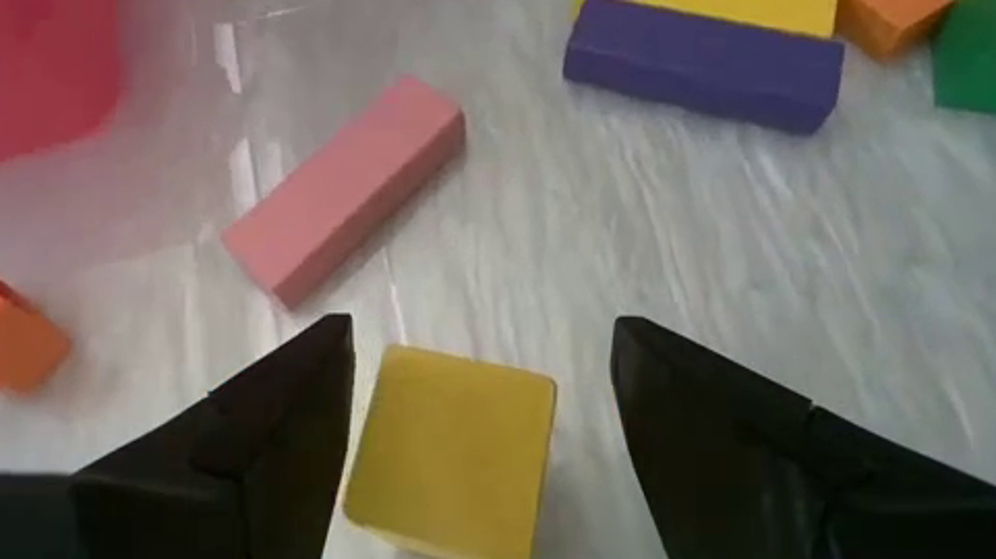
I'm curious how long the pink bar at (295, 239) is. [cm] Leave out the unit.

7.6

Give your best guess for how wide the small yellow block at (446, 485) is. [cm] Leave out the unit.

2.8

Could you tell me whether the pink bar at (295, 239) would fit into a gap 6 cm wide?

Yes.

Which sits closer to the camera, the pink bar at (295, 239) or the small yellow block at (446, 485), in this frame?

small yellow block

